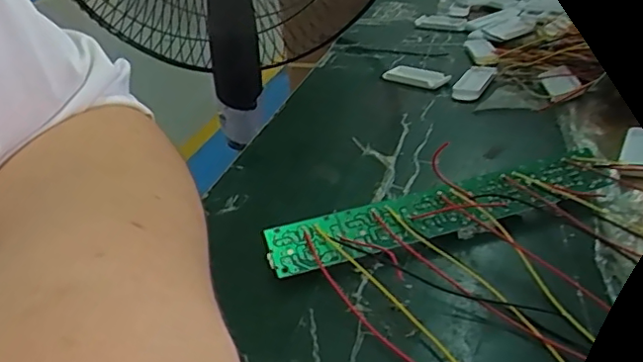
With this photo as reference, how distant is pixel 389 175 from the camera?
34.8 cm

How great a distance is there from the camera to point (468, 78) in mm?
459

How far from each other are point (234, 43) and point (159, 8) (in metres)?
0.131

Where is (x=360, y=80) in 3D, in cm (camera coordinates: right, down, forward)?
(3.4, -8.7, 51.1)

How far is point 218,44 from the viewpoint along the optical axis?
697 mm

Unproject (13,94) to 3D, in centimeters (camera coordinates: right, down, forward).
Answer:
(-12.0, -3.4, 23.0)

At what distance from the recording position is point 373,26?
664 millimetres

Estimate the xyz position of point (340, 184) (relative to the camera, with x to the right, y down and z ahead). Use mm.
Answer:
(11, 2, 346)

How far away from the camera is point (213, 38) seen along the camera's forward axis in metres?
0.693

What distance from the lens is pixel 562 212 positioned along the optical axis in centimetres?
29.3

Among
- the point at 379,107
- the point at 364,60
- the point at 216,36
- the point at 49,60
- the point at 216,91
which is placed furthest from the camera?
the point at 216,91

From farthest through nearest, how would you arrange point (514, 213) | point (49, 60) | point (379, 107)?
point (379, 107), point (514, 213), point (49, 60)

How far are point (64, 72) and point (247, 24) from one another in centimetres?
44.5

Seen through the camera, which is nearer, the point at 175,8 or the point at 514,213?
the point at 514,213

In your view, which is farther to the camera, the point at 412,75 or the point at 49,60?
the point at 412,75

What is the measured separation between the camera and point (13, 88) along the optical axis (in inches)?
9.03

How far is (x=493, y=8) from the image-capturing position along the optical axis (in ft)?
2.034

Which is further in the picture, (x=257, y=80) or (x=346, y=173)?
(x=257, y=80)

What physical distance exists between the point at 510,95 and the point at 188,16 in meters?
0.318

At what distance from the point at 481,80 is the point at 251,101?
385mm

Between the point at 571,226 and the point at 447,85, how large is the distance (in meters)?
0.199

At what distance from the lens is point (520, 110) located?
0.411m

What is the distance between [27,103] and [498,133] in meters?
0.280
